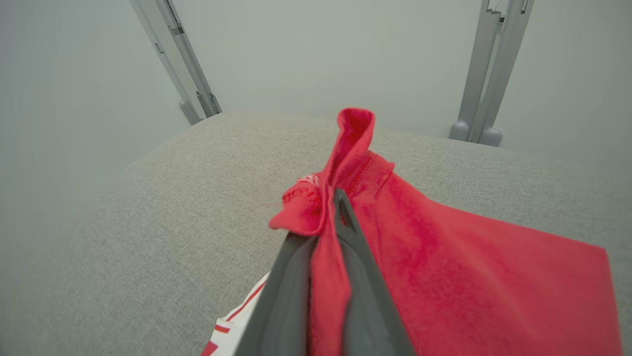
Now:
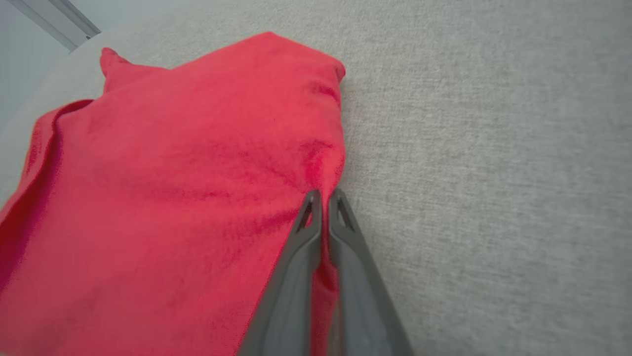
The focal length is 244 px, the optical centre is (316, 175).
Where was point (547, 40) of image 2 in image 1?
out of view
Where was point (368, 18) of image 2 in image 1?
[554, 206]
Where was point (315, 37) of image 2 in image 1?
[507, 209]
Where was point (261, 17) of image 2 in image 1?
[440, 166]
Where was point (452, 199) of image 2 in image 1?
out of view
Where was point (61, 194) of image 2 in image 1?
hidden
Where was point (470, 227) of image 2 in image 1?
out of view
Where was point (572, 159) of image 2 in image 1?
out of view
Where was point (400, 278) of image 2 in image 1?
out of view
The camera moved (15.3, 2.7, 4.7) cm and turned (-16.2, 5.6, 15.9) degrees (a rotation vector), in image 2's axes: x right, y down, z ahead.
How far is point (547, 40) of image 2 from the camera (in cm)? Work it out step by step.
Same point in image 1: out of view, so can't triangulate
Depth ~ 13.4 cm
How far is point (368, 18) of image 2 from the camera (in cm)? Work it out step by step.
Same point in image 1: (554, 206)
Lens distortion: too large to triangulate
Depth ~ 18.7 cm
